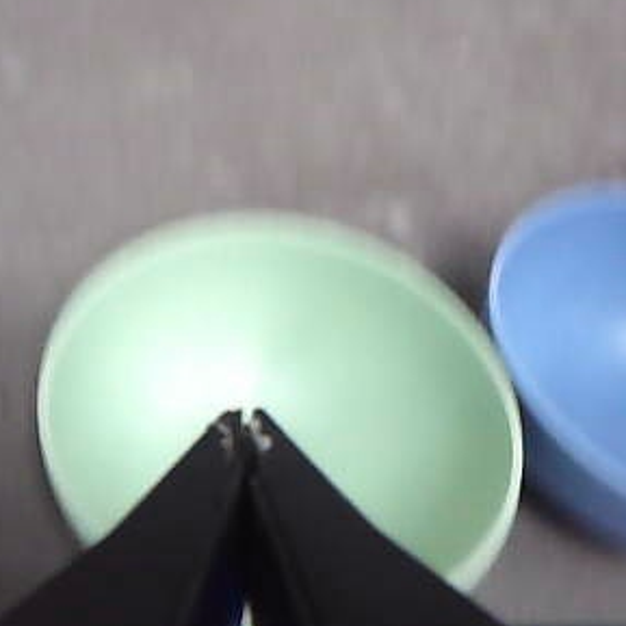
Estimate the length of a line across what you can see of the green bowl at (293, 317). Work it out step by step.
Actual size ≈ 15.1 cm
Opposite edges: (43, 361), (516, 418)
Size in pixels = √((516 - 43)² + (418 - 361)²) = 476 px
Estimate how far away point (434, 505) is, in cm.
32.6
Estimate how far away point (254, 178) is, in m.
0.473
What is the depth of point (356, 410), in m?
0.365
